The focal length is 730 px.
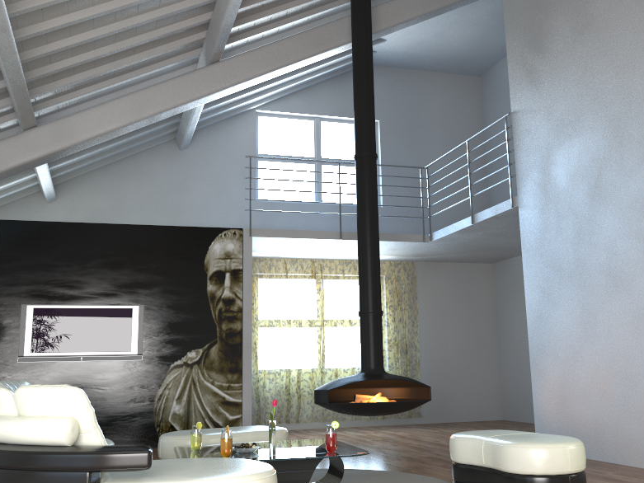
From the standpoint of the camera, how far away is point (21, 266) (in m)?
8.44

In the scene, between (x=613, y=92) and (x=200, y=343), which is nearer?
(x=613, y=92)

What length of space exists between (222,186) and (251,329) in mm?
2789

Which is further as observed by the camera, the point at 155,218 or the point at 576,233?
the point at 155,218

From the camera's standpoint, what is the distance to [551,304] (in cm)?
711

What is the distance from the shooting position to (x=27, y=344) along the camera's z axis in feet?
27.2

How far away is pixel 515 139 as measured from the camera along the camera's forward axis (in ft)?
25.6

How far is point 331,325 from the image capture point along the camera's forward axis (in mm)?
16344

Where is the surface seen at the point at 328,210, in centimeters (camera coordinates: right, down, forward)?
(10, -48, 1139)

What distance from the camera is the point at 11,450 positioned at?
328cm

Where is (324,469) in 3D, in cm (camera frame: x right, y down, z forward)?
(2, 189, 615)

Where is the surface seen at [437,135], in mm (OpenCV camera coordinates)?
(1935, -1776, 12165)

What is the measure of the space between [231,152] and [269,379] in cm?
589

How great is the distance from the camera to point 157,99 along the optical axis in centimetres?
757

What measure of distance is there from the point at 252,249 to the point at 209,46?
3.39 m

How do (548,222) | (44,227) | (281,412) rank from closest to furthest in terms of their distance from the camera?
(548,222) < (44,227) < (281,412)

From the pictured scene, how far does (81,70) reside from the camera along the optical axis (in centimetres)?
711

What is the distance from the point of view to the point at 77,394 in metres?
3.34

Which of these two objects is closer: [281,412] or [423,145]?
[423,145]

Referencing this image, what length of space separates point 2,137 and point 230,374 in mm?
3702

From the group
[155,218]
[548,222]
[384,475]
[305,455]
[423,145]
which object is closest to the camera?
[305,455]

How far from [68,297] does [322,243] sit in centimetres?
325

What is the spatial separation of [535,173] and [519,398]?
193 inches
